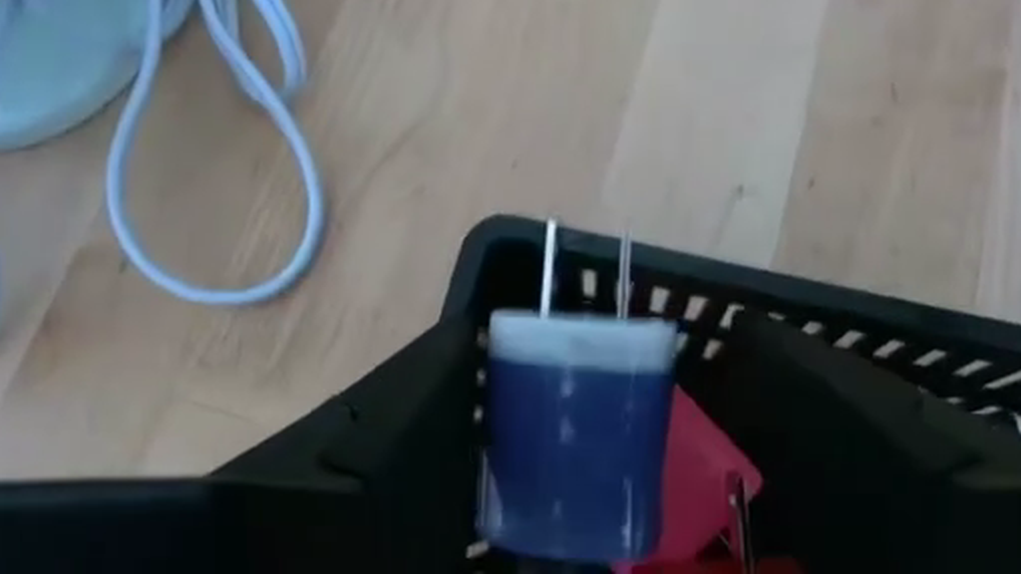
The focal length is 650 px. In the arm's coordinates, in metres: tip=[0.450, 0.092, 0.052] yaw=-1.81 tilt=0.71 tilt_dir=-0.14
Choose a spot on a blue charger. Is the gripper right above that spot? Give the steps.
Blue charger: at (576, 434)
Going straight down, the gripper lands at: (601, 333)
Error right in the picture ≈ -0.004 m
Error up in the picture ≈ -0.016 m
Picture right, in the arm's axes = (cos(yaw), sin(yaw)) = (cos(-1.81), sin(-1.81)) = (-0.237, -0.972)
Picture up, in the arm's axes = (-sin(yaw), cos(yaw)) = (0.972, -0.237)
Move = error right × picture right + error up × picture up = -0.004 × (-0.237, -0.972) + (-0.016) × (0.972, -0.237) = (-0.015, 0.008) m
Target = tip + move = (0.450, 0.092) + (-0.015, 0.008) = (0.435, 0.100) m
Distance to move = √((-0.015)² + 0.008²) = 0.017 m
Lined up (within 0.02 m)? 0.017 < 0.02, so yes
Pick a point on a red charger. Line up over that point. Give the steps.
Red charger: at (709, 452)
Going straight down, the gripper lands at: (601, 333)
Error right in the picture ≈ 0.019 m
Error up in the picture ≈ -0.019 m
Picture right, in the arm's axes = (cos(yaw), sin(yaw)) = (cos(-1.81), sin(-1.81)) = (-0.237, -0.972)
Picture up, in the arm's axes = (-sin(yaw), cos(yaw)) = (0.972, -0.237)
Move = error right × picture right + error up × picture up = 0.019 × (-0.237, -0.972) + (-0.019) × (0.972, -0.237) = (-0.023, -0.014) m
Target = tip + move = (0.450, 0.092) + (-0.023, -0.014) = (0.427, 0.078) m
Distance to move = √((-0.023)² + (-0.014)²) = 0.027 m
Lined up already (within 0.02 m)? 0.027 ≥ 0.02, so no
